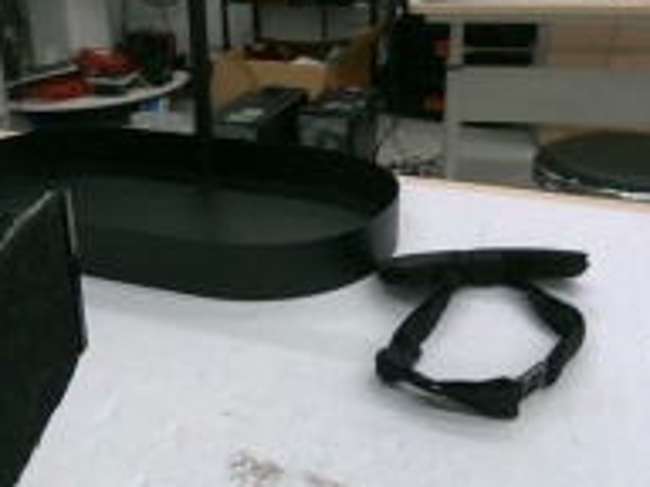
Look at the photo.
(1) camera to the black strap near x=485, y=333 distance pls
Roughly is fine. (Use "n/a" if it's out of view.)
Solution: About 0.33 meters
